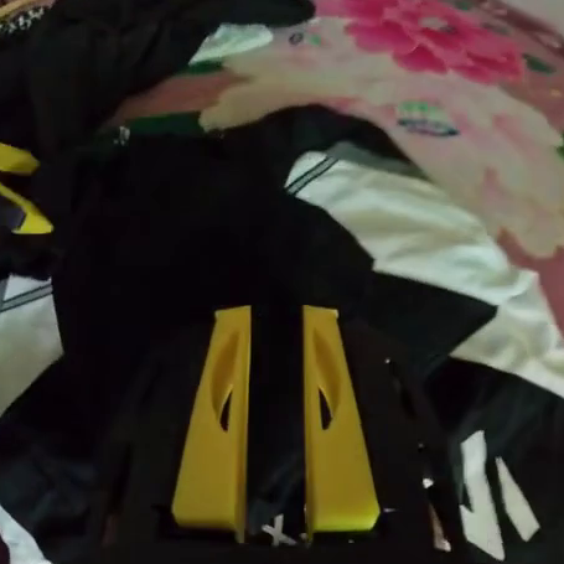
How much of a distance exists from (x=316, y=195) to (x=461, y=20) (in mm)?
892

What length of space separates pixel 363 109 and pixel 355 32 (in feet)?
0.952

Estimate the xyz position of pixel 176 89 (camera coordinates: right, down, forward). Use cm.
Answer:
(-15.0, -28.2, 45.6)

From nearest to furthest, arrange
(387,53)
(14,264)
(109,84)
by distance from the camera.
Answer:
(14,264), (109,84), (387,53)

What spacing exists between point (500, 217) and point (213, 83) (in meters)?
0.430

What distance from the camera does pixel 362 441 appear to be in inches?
2.79

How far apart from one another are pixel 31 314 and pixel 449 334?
0.345 m

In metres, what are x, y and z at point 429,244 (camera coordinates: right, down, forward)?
(0.124, -0.033, 0.279)

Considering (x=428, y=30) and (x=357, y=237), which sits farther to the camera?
(x=428, y=30)

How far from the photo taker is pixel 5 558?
6.30 inches

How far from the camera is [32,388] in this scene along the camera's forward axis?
21.1 centimetres

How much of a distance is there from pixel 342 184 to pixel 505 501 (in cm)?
30.8

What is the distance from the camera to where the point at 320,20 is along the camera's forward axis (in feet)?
2.021

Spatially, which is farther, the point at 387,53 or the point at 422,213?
the point at 387,53

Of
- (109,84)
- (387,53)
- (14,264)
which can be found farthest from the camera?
(387,53)

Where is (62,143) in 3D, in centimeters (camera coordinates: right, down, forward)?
(-27.5, -18.1, 37.3)

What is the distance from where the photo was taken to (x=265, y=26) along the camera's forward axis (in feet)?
1.798

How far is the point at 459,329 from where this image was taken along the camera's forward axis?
255 millimetres

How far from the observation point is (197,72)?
482 millimetres

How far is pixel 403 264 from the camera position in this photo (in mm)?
271

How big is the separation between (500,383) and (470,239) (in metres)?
0.125

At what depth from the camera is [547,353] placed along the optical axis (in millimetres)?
259

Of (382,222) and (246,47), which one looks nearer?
(382,222)
